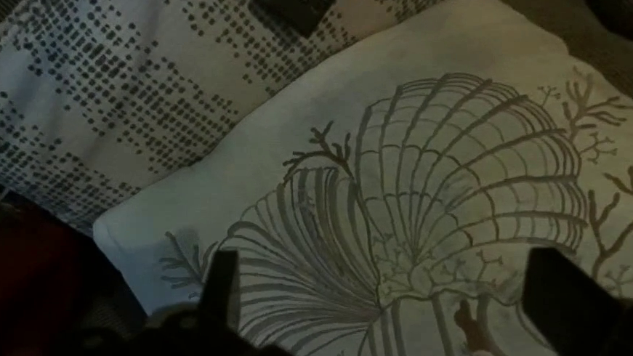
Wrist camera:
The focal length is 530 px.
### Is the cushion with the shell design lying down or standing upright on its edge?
The cushion with the shell design appears to be lying down with its decorated face visible.

### Determine whether pixel column 222, row 151 is positioned farther from the camera than the pillow at column 441, row 184. Reply YES or NO.
YES.

### What distance separates pixel column 300, row 298 from the camera, in inches? Roughly is fine. Leave out the unit.
15

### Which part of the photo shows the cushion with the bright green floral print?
No cushion has a bright green floral print; the pale cushion in view is decorated with a brownish-grey seashell and coral-like branches.

### Measure the pillow at column 441, row 184 to pixel column 282, row 288, straight line. Answer in inches. Roughly is fine. Leave out the unit.
5

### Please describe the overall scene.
The photo shows a dimly lit view of a pale cushion decorated with a large seashell design and coral-like branches. Beside it, at the upper left, is pale fabric covered with dark dots, with a small dark object at the top edge. Dark gripper parts intrude along the bottom of the view, and a dark red area is visible at the lower left.

